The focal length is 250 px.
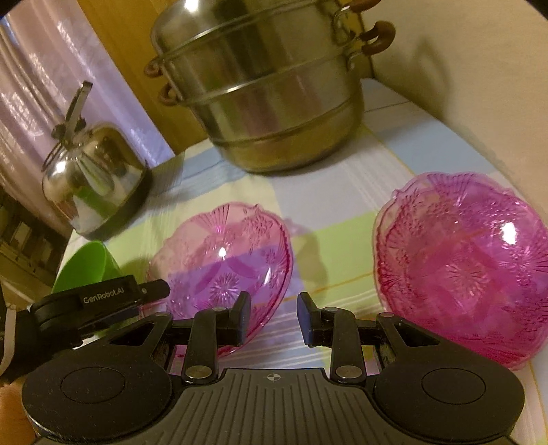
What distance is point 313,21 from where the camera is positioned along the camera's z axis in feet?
0.665

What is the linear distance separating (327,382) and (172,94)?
475mm

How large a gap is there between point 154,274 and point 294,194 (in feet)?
0.684

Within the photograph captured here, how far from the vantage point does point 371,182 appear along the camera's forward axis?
0.301m

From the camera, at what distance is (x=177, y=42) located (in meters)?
0.224

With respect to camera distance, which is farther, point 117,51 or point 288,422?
point 117,51

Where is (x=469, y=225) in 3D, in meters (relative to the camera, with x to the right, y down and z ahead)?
(0.196, -0.011, 0.199)

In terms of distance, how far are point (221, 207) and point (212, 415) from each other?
0.928 ft

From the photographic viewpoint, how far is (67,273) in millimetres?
323

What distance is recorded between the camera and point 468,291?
178mm

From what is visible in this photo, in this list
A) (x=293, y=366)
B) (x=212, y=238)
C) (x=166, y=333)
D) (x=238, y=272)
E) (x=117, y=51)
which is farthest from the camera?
(x=117, y=51)

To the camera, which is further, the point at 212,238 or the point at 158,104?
the point at 158,104

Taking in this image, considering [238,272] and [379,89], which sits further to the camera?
[379,89]

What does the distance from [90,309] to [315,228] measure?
23.9 centimetres

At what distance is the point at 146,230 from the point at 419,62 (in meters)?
0.565

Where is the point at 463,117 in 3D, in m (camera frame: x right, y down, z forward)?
(0.285, -0.176, 0.270)

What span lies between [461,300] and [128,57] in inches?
26.09

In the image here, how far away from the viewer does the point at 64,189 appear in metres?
0.369

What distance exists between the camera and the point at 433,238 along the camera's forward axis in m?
0.211

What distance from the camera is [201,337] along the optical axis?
0.240ft

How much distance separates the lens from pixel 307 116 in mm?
286

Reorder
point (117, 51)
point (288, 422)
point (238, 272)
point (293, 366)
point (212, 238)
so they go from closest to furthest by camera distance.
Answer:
point (288, 422), point (293, 366), point (238, 272), point (212, 238), point (117, 51)

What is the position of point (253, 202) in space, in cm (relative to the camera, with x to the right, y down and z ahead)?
(-2.5, -4.8, 35.8)
